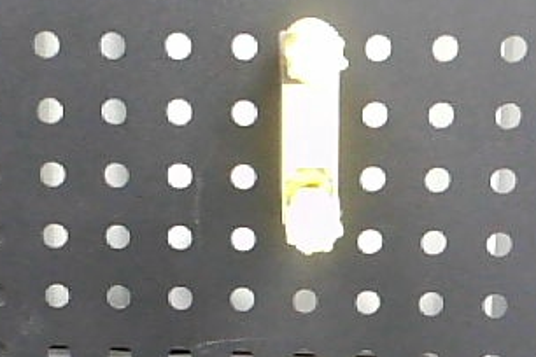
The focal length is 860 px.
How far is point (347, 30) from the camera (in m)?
0.21
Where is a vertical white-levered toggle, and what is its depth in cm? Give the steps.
Position in the image: (310, 135)
Edge pixels: (281, 136), (338, 136)
Size in the image = 338 - 281 = 57 px
Physical size ≈ 1.4 cm
Distance = focal length * physical size / size in the image = 860 * 1.4 / 57 = 21.1 cm
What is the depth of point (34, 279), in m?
0.22
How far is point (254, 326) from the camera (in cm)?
21.7
